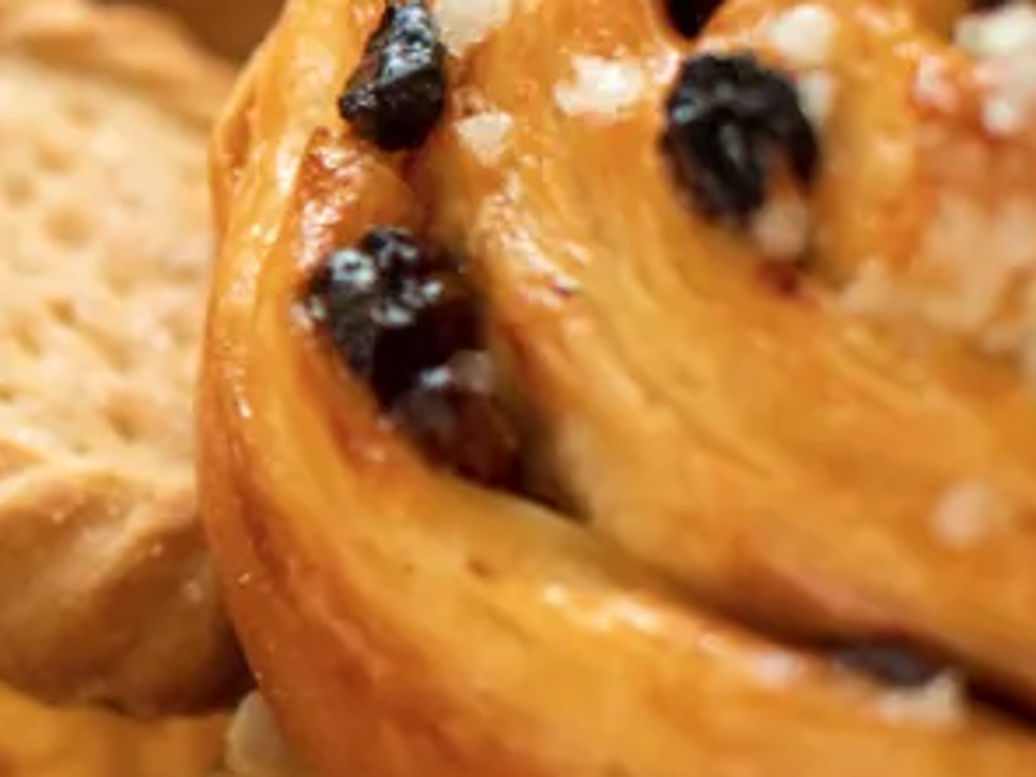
The camera sees the dark raisin cluster at column 414, row 348 at a depth of 19.4 centimetres.
To fit around the dark raisin cluster at column 414, row 348, the fingers should spread 0.7 centimetres.
